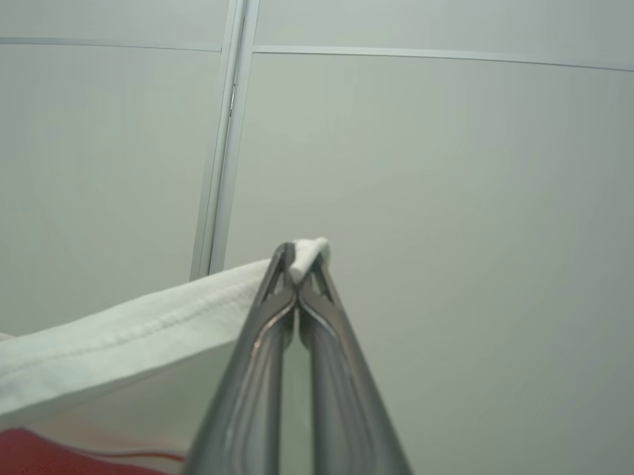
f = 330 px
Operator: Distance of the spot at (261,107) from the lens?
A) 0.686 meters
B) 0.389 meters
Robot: A
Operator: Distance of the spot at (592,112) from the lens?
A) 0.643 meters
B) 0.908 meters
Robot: A
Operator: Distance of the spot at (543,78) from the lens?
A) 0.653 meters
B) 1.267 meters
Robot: A
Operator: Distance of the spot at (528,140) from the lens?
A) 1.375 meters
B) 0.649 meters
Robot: B
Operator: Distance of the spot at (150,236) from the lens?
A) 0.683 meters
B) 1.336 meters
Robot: A
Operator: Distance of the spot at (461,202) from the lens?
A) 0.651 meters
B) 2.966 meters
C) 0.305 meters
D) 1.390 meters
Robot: A
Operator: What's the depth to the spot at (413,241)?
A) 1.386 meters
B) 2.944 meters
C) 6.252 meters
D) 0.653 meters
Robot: D
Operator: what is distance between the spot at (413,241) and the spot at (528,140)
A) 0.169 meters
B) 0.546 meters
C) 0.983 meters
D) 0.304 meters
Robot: D
